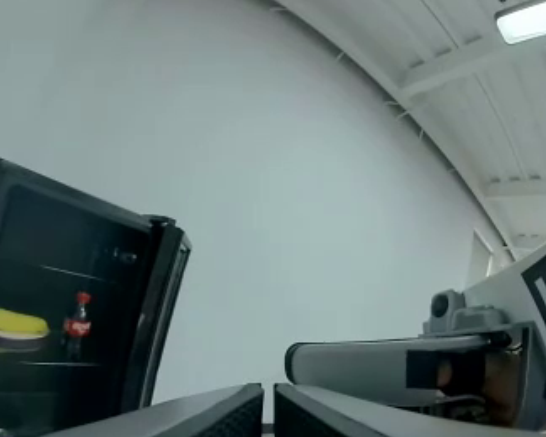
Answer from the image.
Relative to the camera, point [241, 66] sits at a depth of 144.5 cm.
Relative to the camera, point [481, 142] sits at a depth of 231.1 cm.
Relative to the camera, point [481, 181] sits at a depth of 278.8 cm.
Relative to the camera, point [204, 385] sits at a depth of 112.5 cm.
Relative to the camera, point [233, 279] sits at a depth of 127.9 cm.
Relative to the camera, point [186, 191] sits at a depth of 121.8 cm.
